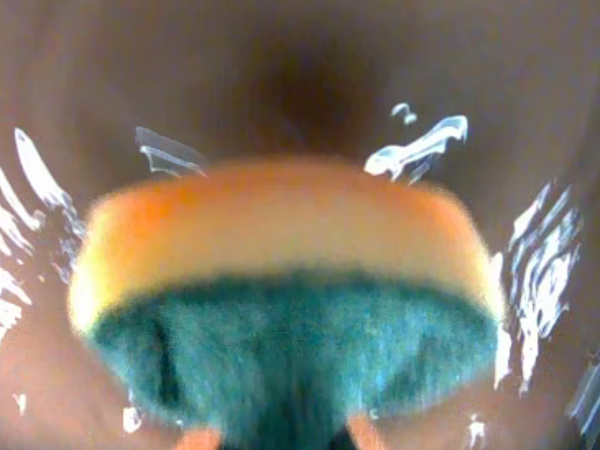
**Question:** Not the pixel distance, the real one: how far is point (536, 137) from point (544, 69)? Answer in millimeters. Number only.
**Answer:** 13

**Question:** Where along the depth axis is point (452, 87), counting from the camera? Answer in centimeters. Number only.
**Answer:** 9.6

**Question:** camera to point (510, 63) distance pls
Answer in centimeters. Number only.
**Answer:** 9.4

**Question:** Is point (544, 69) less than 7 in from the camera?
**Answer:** Yes.

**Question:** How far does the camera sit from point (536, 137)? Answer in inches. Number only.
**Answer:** 4.0

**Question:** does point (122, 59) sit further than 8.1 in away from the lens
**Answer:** No.

